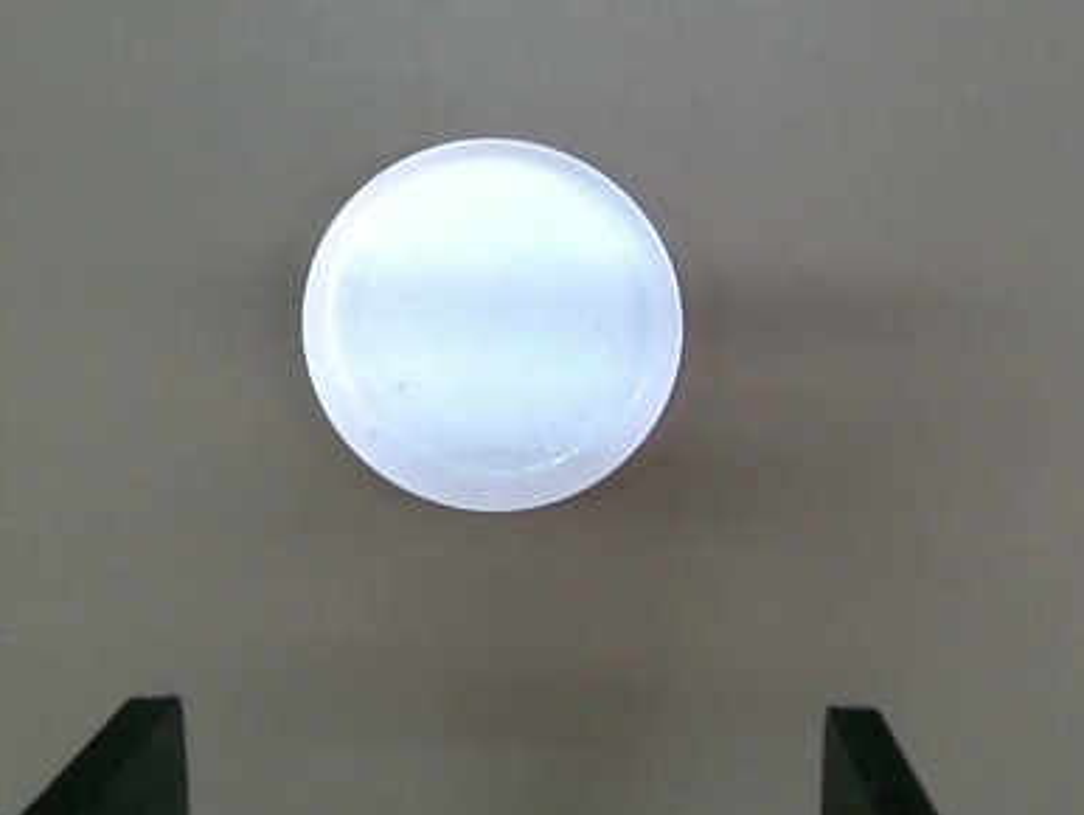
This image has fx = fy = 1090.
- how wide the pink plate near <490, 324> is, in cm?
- 18.6 cm
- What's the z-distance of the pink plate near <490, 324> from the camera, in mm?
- 542 mm
